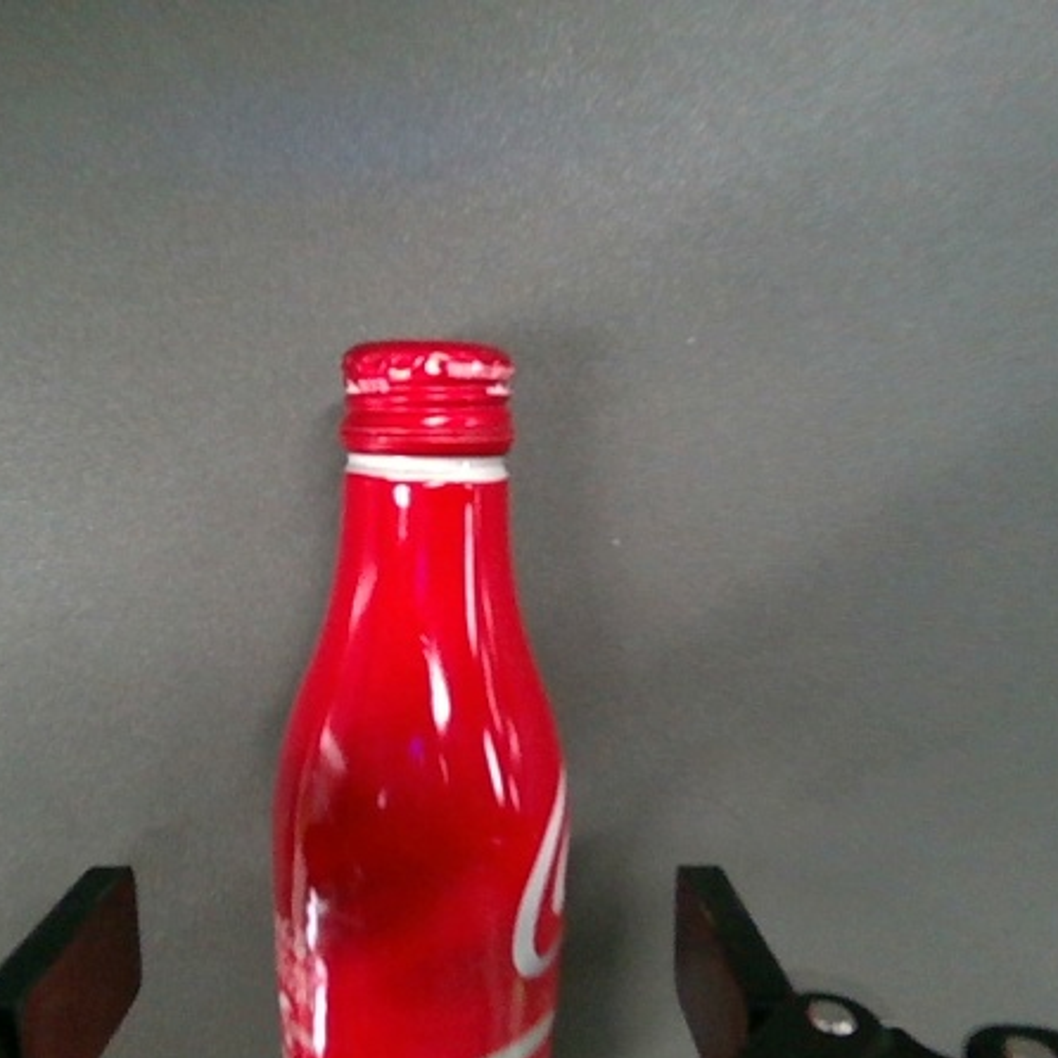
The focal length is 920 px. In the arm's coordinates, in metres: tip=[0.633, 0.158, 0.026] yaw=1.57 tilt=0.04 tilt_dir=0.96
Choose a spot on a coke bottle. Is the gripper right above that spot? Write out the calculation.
Coke bottle: pixel (423, 810)
Going straight down, the gripper lands at: (397, 884)
Offset right in the image ~ 0.005 m
Offset up in the image ~ 0.019 m
Image right, in the arm's axes = (cos(yaw), sin(yaw)) = (cos(1.57), sin(1.57)) = (0.001, 1.000)
Image up, in the arm's axes = (-sin(yaw), cos(yaw)) = (-1.000, 0.001)
Move = offset right * image right + offset up * image up = 0.005 * (0.001, 1.000) + 0.019 * (-1.000, 0.001) = (-0.019, 0.005) m
Target = tip + move = (0.633, 0.158) + (-0.019, 0.005) = (0.614, 0.163) m
Length of the move = sqrt((-0.019)**2 + 0.005**2) = 0.01965 m
Lined up (within 0.02 m)? 0.01965 < 0.02, so yes
